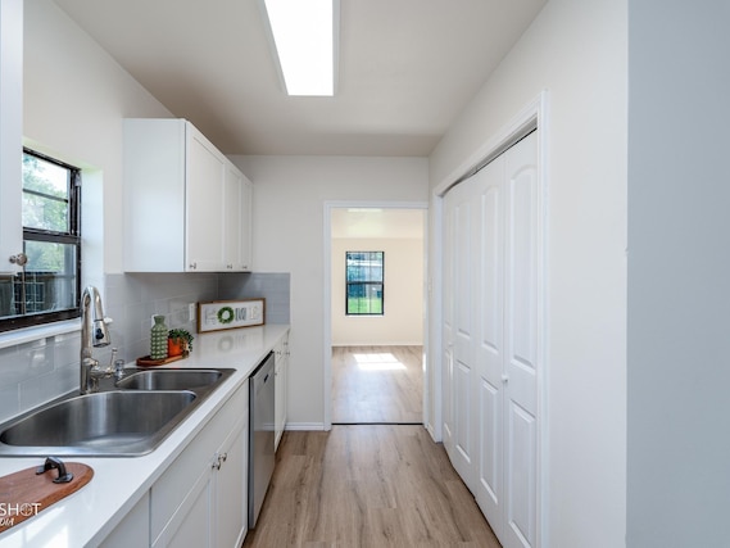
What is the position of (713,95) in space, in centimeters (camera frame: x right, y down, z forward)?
(98, -50, 110)

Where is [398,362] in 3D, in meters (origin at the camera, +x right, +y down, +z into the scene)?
(0.53, 1.46, 6.13)

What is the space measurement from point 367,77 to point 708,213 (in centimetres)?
159

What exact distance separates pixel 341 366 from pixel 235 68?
4691mm

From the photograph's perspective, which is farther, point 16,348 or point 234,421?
point 234,421

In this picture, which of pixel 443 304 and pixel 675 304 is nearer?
pixel 675 304

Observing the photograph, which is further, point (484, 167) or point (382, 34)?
point (484, 167)

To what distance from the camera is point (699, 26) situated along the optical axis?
3.57 feet

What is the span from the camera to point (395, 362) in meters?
6.12

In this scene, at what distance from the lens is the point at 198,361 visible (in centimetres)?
200

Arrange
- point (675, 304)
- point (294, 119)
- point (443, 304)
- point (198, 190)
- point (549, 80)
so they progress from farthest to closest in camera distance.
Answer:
point (443, 304), point (294, 119), point (198, 190), point (549, 80), point (675, 304)

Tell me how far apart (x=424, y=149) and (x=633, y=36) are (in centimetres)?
220

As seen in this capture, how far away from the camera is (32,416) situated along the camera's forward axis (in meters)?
1.22

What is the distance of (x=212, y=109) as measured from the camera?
2382 millimetres

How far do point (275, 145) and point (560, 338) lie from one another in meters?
2.59

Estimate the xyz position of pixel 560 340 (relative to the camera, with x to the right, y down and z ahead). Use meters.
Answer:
(0.70, 0.24, 1.38)

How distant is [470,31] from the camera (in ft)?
5.38

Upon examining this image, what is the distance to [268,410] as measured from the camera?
2.29m

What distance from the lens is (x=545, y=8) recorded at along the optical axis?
148 centimetres

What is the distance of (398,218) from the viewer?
215 inches

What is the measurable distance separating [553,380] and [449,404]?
1.57 metres

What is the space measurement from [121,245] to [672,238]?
7.51 ft

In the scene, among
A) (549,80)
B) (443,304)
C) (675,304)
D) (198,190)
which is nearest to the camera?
(675,304)
